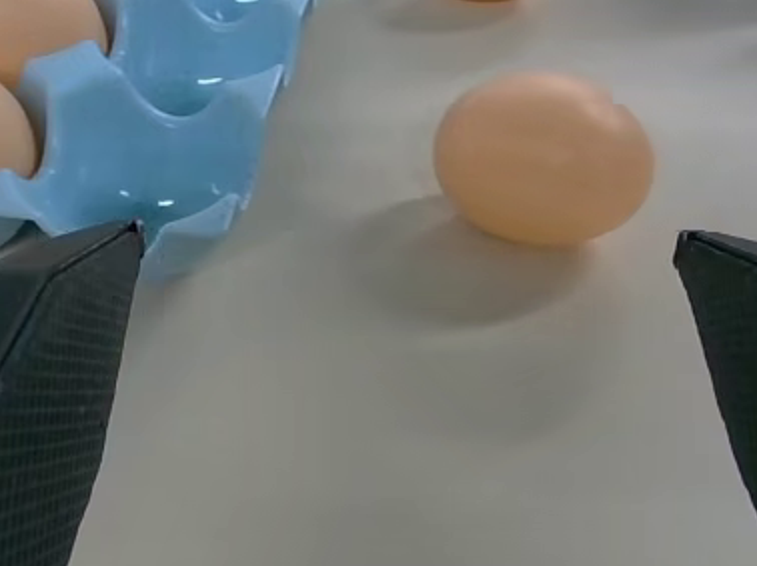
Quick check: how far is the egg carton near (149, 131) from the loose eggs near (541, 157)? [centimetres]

9 centimetres

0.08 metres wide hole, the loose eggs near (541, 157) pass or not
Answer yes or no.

yes

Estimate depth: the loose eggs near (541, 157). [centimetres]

17 centimetres

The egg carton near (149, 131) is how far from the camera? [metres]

0.19 metres

